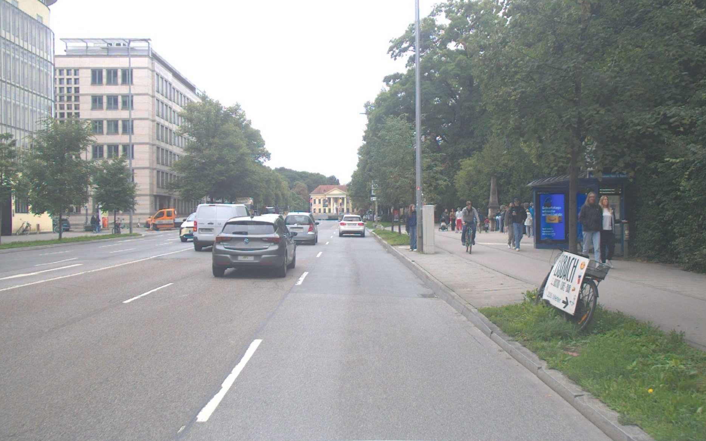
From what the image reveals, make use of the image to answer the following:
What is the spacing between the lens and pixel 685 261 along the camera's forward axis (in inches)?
575

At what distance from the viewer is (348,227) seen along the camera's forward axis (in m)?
40.8

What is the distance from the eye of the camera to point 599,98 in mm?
8190

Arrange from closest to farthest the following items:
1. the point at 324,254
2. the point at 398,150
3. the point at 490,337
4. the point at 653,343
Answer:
the point at 653,343 → the point at 490,337 → the point at 324,254 → the point at 398,150

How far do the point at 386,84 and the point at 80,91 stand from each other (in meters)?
39.7

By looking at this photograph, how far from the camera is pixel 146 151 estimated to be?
79039 mm

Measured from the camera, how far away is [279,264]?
1420 cm

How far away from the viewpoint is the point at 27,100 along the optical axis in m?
48.9

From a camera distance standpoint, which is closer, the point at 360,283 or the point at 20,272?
the point at 360,283

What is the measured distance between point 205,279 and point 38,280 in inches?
138

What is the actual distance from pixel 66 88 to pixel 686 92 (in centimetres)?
8381

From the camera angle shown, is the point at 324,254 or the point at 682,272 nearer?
the point at 682,272

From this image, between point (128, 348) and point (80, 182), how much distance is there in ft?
106

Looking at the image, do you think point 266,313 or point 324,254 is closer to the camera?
point 266,313

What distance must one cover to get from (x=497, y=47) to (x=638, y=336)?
13.1 feet

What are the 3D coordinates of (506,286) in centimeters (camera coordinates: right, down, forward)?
(293, 120, 1168)

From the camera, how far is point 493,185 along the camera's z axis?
158 ft

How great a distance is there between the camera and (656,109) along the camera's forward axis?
666 cm

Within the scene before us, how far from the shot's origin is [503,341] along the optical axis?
25.0 feet

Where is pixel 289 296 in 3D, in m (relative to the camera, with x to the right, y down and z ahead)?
(-1.17, 1.33, 11.25)

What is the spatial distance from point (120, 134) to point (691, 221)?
7550cm

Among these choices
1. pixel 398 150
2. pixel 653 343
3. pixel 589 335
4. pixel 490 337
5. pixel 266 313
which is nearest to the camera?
pixel 653 343

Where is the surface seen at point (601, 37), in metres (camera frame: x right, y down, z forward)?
(2.90, -2.03, 7.07)
